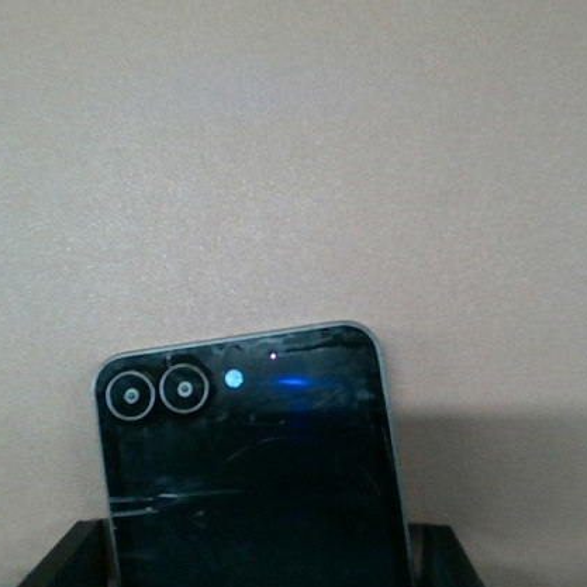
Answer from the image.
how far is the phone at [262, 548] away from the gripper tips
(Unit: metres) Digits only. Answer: 0.034
